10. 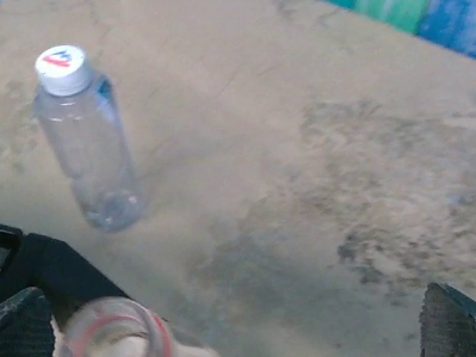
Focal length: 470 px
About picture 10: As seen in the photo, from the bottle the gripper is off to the right.
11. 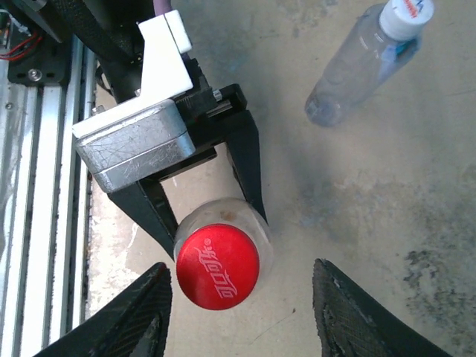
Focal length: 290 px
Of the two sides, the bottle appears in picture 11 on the right.
